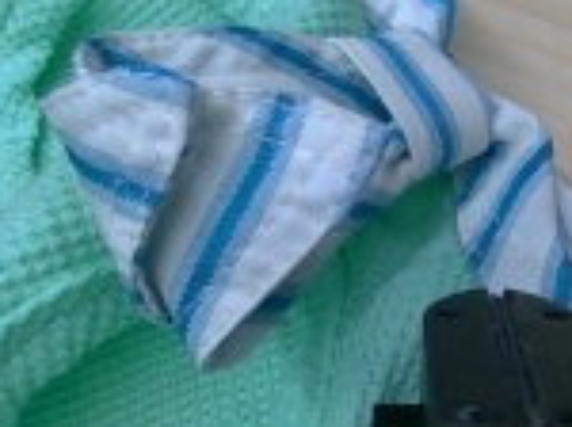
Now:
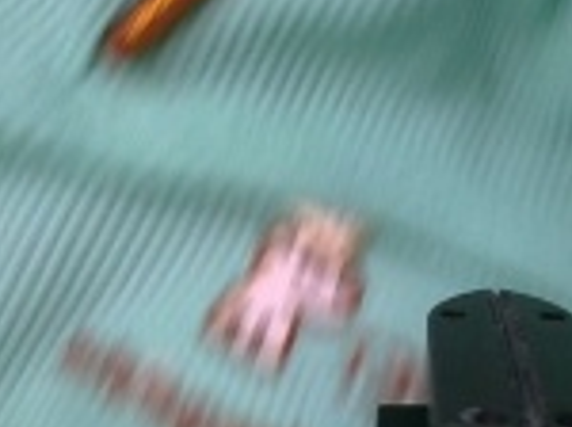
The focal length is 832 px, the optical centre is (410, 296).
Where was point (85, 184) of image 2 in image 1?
out of view
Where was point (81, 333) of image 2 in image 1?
out of view
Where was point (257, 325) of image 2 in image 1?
out of view
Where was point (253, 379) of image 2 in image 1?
out of view
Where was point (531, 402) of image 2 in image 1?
on the gripper
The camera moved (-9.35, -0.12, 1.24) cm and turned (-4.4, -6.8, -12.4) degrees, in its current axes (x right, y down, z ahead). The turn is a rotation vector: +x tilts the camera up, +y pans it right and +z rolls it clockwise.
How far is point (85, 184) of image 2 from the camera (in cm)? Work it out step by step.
Match in image 1: out of view, so can't triangulate
Estimated depth ≈ 14.9 cm
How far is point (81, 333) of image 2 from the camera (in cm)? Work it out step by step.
Match in image 1: out of view, so can't triangulate
Estimated depth ≈ 13.7 cm
